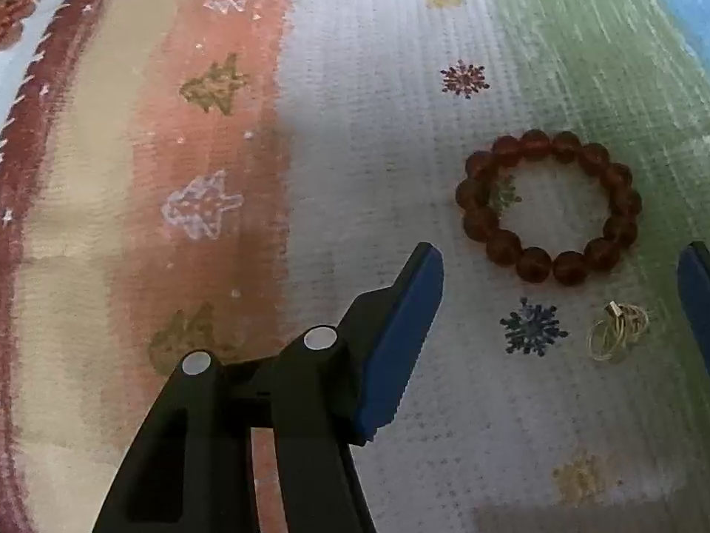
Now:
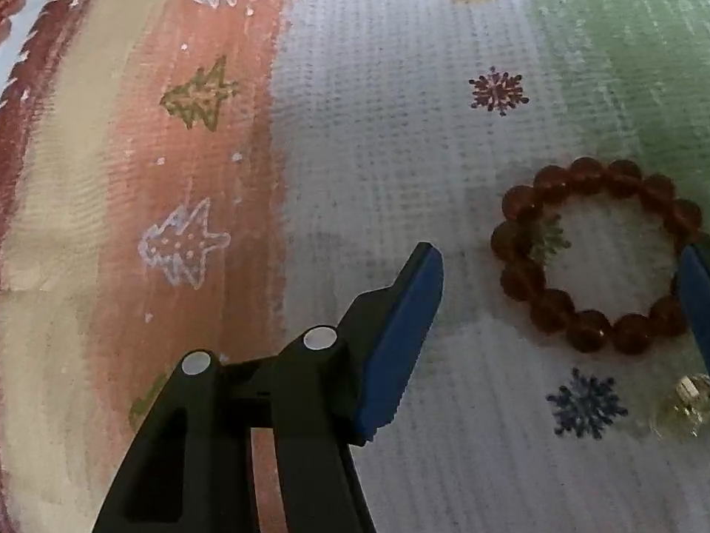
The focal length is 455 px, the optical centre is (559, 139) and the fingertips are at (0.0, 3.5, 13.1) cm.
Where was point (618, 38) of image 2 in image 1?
[568, 35]
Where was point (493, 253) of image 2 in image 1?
[457, 204]
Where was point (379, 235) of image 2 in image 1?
[368, 193]
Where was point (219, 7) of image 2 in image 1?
[228, 12]
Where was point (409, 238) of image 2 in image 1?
[393, 195]
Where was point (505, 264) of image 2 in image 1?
[466, 212]
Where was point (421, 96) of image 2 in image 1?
[401, 83]
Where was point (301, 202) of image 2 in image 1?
[303, 169]
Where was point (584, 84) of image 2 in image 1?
[536, 72]
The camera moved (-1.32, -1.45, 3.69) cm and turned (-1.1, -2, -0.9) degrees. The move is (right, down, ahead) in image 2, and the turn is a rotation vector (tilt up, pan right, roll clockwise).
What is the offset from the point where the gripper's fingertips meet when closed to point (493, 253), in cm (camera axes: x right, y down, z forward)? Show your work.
Match in image 1: (457, 204)
Lens distortion: small
Corrected for the turn = (457, 204) rotated by (1.1, 2, 0.9) degrees = (473, 193)
Shift in y = 193 - 253 = -60 px
Pixels from centre = 193 - 139 = 54 px
Depth = (focal length * move down - pixels from centre * move ahead) / shift = (455 * (-1.45) - 54 * 3.69) / (-60) = (-659.75 - 199.26) / (-60) = -859.01 / (-60) = 14.3 cm
Right of the camera = (x - centre x) * depth / focal length = (493 - 559) * 14.3 / 455 = -2.1 cm
Down from the camera = (y - centre y) * depth / focal length = (253 - 139) * 14.3 / 455 = 3.6 cm
Offset = (right, down, depth) - fingertips = (-2.1, 3.6, 14.3) - (0.0, 3.5, 13.1) = (-2.1, 0.1, 1.2) cm
Between the fingers? maybe
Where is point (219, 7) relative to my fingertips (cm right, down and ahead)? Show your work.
Match in image 1: (228, 12)
Lens distortion: too large to triangulate
Estimated depth: about 17.8 cm
Right of the camera: about -17.5 cm
Down from the camera: about -6.8 cm
Offset = (right, down, depth) - fingertips = (-17.5, -6.8, 17.8) - (0.0, 3.5, 13.1) = (-17.5, -10.3, 4.7) cm
Between the fingers? no
